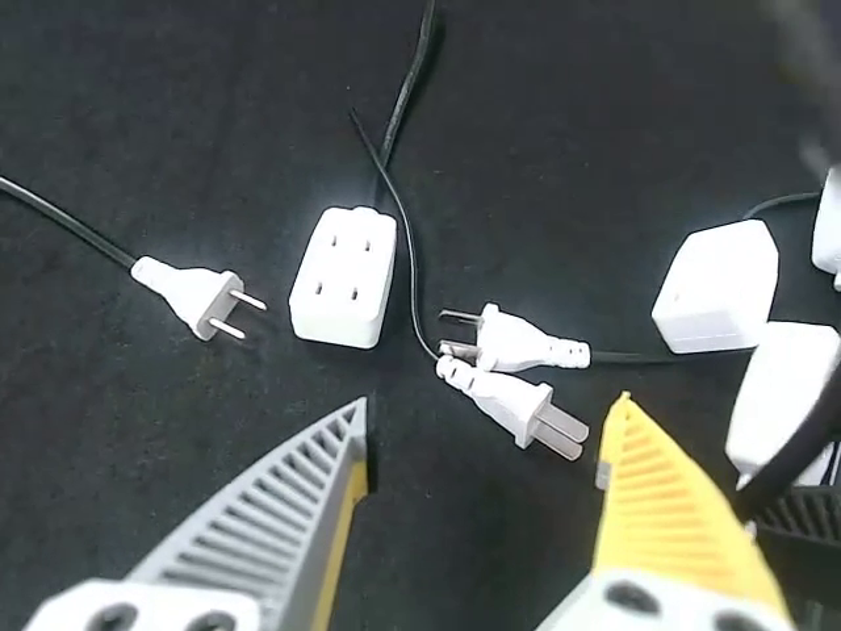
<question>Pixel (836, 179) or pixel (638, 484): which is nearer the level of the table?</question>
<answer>pixel (836, 179)</answer>
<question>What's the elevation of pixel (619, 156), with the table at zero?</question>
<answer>0.0 cm</answer>
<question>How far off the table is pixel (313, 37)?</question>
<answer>0.0 cm</answer>
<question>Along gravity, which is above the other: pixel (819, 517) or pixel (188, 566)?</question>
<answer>pixel (188, 566)</answer>
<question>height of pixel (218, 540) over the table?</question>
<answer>10.2 cm</answer>
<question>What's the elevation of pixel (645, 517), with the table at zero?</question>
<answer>10.6 cm</answer>
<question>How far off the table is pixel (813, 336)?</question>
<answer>3.1 cm</answer>
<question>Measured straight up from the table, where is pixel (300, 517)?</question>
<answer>9.8 cm</answer>
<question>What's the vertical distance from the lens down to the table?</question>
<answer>19.3 cm</answer>
